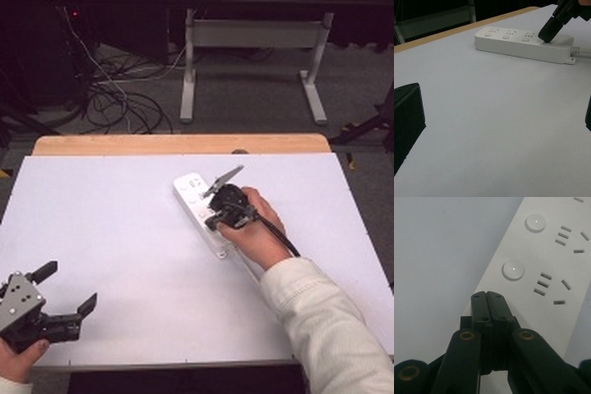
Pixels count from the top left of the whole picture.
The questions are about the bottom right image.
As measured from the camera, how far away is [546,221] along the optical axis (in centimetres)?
13.7

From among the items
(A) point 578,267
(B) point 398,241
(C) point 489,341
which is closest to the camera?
(C) point 489,341

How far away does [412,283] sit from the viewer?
143 mm

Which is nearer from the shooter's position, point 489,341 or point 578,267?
point 489,341

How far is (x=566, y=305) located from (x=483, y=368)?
0.234 ft

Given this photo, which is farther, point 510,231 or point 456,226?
point 456,226

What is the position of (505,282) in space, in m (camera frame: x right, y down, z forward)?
(0.008, -0.008, 0.121)

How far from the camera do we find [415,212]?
0.16 metres

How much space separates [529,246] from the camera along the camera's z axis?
130 mm

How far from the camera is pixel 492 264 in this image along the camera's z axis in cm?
12.3

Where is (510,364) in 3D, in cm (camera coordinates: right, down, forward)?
(0.7, 2.9, 7.6)

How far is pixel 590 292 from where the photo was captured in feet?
0.54

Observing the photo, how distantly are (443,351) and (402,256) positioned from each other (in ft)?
0.29

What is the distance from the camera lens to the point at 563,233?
13.6 centimetres

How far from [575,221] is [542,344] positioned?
110 millimetres

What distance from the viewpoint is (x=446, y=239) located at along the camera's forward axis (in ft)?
0.52
